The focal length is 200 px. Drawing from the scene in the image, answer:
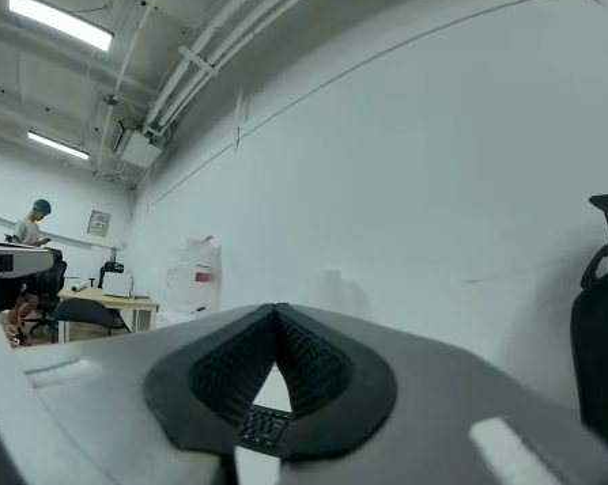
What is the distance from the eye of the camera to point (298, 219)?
99.9 centimetres

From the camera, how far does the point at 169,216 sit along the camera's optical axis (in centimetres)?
212.1

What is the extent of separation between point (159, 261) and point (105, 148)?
2.81m

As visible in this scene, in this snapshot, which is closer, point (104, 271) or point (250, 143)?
point (250, 143)

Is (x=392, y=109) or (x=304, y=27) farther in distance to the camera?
(x=304, y=27)

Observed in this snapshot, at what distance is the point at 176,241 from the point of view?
1.87 m

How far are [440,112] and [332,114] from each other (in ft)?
1.74

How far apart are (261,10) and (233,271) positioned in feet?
5.88

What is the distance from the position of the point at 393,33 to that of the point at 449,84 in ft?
1.79

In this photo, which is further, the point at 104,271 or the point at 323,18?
the point at 104,271

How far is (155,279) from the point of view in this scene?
82.54 inches

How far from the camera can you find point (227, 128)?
1.63m

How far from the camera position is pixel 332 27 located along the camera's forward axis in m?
1.03

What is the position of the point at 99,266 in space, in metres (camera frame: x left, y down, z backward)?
(4.610, 0.816, -3.491)

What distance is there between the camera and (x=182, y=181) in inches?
80.20

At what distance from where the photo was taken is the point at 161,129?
1981 millimetres

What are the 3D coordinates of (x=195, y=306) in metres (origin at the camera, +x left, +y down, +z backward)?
(0.662, 0.423, -1.188)

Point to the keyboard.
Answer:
[265,427]
